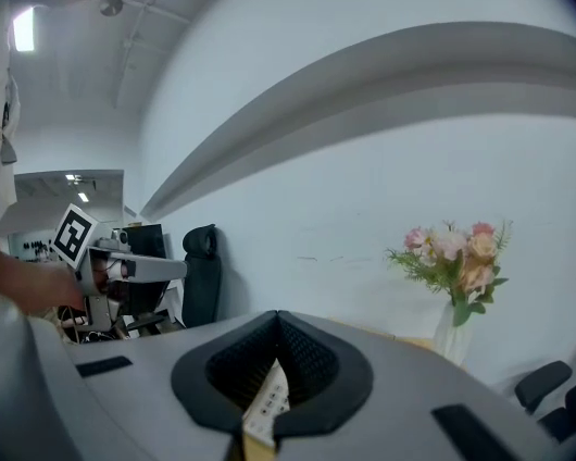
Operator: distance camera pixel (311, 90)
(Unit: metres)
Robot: Close to 0.397 metres.
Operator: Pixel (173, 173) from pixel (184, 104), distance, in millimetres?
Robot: That's roughly 401 millimetres.
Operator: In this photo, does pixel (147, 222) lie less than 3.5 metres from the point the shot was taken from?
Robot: Yes.
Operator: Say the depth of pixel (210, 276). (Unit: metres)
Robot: Somewhere near 0.689 metres.
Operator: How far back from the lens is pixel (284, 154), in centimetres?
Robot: Roughly 56.1 centimetres.
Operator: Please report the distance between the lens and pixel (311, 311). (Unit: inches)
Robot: 22.1 inches or so.
